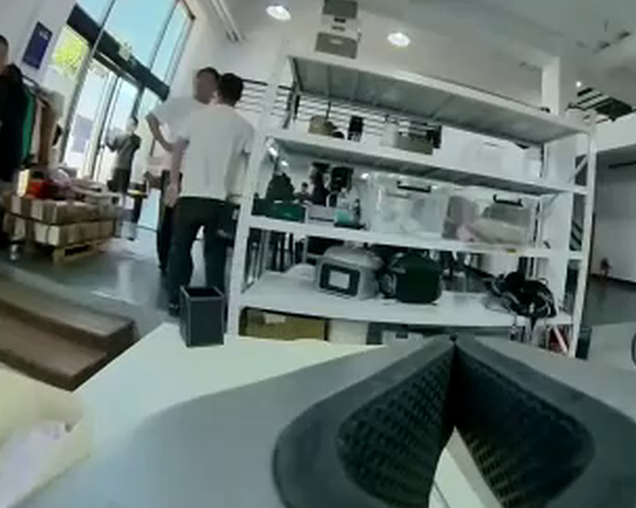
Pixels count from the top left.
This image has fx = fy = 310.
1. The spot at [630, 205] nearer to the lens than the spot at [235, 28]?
Yes.
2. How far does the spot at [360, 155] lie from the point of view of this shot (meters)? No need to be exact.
In camera coordinates, the spot at [360, 155] has a depth of 1.5 m.
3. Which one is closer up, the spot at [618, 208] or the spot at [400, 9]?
Between the spot at [618, 208] and the spot at [400, 9], the lens is nearest to the spot at [400, 9].
